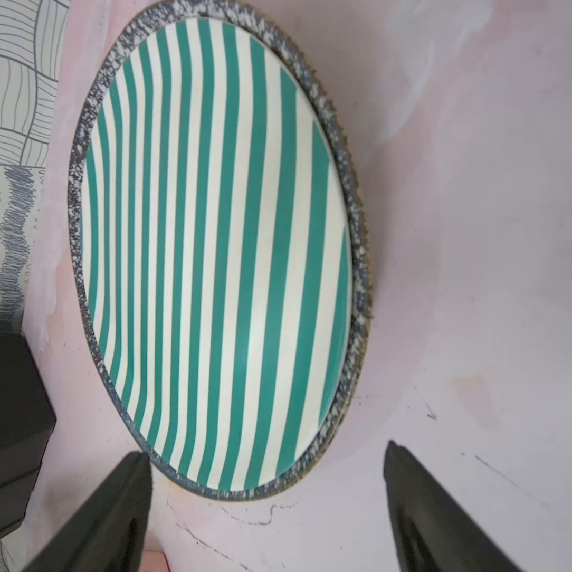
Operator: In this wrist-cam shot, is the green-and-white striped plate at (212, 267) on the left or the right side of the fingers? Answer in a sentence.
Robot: Horizontally, the green-and-white striped plate at (212, 267) is offset from the gripper to the left.
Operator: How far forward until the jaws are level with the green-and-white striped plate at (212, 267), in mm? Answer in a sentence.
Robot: Looking down the gripper's axis, the fingertips are behind the green-and-white striped plate at (212, 267) by 118 millimetres.
